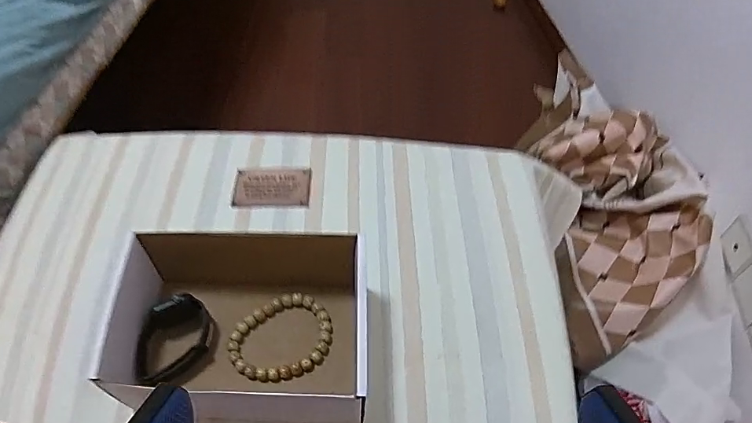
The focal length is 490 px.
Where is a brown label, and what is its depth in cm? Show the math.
Position in the image: (273, 188)
Opposite edges: (233, 188), (310, 187)
Size in pixels = √((310 − 233)² + (188 − 187)²) = 77 px
Real size ≈ 7.6 cm
Distance = focal length × real size / size in pixels = 490 × 7.6 / 77 = 48.4 cm
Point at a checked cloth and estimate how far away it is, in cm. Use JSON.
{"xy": [624, 222], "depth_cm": 77.0}
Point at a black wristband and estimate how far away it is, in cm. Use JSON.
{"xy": [174, 337], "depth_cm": 36.0}
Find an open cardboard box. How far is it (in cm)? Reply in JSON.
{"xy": [362, 316], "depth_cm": 30.5}
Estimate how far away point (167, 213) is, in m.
0.432
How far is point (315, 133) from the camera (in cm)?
115.1
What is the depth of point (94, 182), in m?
0.450
